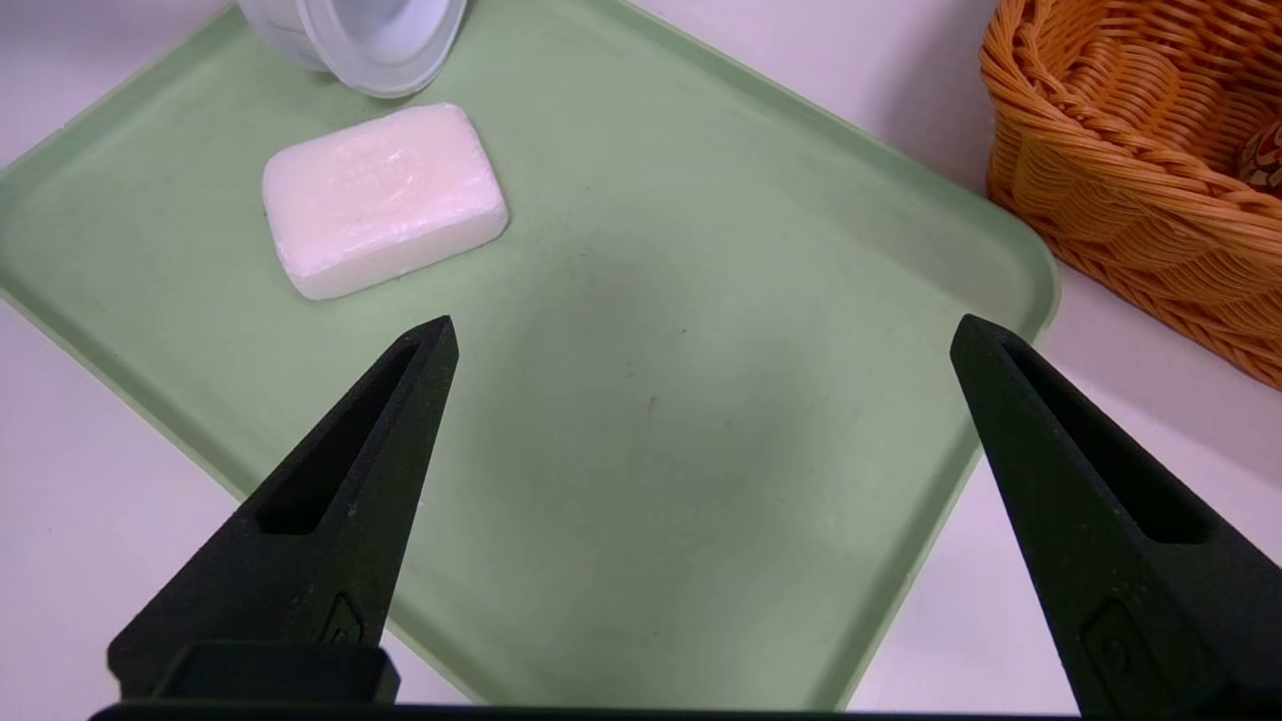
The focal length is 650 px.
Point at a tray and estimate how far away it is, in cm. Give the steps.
Pixel: (700, 251)
Edge pixels: (98, 102), (926, 557)
Apparent span = √((926 - 98)² + (557 - 102)²) = 945 px
Real span ≈ 38.6 cm
Distance = focal length × real span / apparent span = 650 × 38.6 / 945 = 26.6 cm
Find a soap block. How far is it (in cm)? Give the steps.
Pixel: (387, 194)
Edge pixels: (272, 237), (488, 159)
Apparent span = √((488 - 272)² + (237 - 159)²) = 230 px
Real span ≈ 8.5 cm
Distance = focal length × real span / apparent span = 650 × 8.5 / 230 = 24.0 cm
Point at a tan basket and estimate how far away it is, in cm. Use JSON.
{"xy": [1122, 190], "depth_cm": 20.0}
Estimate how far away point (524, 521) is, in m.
0.23
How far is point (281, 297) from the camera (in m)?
0.26
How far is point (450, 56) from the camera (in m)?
0.31
